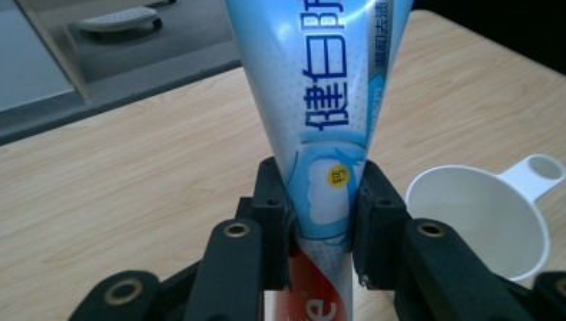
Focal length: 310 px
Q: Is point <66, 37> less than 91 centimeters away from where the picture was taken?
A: no
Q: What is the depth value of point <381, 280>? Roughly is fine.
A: I'd say 8 centimeters.
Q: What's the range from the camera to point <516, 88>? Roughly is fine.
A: Roughly 41 centimeters from the viewpoint.
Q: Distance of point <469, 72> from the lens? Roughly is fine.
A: Approximately 44 centimeters.
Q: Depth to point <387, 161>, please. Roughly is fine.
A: Maybe 33 centimeters.
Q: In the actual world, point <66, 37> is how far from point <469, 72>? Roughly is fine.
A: Roughly 177 centimeters.
